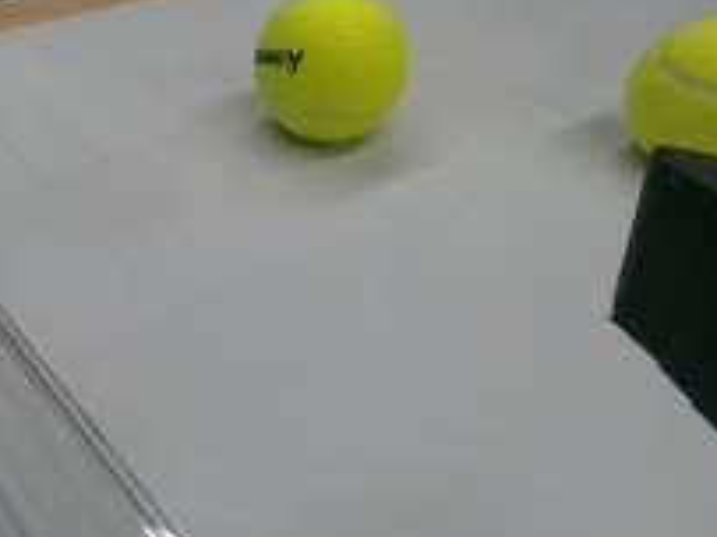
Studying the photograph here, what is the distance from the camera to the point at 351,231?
0.984 ft

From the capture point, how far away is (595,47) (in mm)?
481

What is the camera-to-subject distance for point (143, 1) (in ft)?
1.50

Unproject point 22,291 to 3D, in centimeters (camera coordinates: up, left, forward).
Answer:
(-0.8, 11.3, 24.5)

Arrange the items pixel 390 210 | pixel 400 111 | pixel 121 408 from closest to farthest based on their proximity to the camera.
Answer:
pixel 121 408 → pixel 390 210 → pixel 400 111

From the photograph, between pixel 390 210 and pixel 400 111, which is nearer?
pixel 390 210

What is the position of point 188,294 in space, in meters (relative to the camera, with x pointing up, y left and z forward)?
(-0.009, 0.058, 0.258)

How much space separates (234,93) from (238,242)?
0.12 metres

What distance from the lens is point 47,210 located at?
0.921 feet

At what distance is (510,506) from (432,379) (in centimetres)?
4.5

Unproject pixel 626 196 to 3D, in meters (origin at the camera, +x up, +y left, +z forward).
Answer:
(0.031, -0.111, 0.349)

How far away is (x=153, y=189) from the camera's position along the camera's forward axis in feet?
0.99

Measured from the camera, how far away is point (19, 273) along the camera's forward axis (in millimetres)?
251

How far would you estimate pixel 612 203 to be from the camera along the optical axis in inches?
13.56

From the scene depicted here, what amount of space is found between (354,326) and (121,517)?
0.330 feet

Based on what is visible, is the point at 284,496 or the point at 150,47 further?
the point at 150,47

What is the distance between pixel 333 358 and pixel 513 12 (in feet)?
1.13

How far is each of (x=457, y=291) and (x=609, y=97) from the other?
198 millimetres

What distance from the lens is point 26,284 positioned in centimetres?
24.8

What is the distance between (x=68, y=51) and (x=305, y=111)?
15.9 centimetres

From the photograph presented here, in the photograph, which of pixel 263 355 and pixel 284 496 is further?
pixel 263 355

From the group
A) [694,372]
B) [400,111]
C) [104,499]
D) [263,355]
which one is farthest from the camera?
[400,111]

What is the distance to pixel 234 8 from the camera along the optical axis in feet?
1.52
